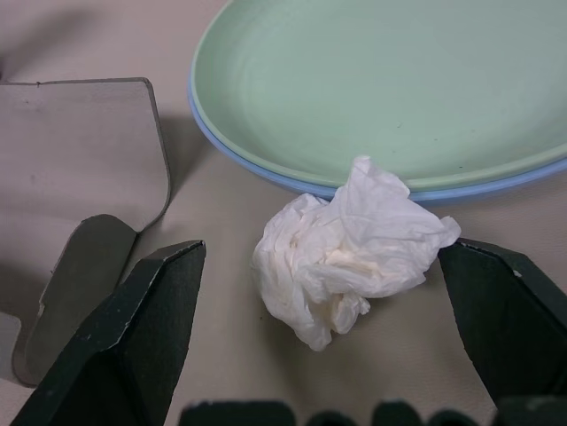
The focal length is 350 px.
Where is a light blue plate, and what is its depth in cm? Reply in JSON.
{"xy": [265, 176], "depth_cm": 11.5}
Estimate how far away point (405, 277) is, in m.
0.087
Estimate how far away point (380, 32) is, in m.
0.183
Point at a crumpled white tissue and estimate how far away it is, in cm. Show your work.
Position in the image: (350, 244)
Edge pixels: (265, 303), (414, 203)
Span in the image = sqrt((414 - 265)^2 + (303 - 203)^2) = 179 px
Actual span ≈ 5.1 cm
Depth = focal length * actual span / span in the image = 350 * 5.1 / 179 = 10.0 cm
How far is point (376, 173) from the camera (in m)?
0.096
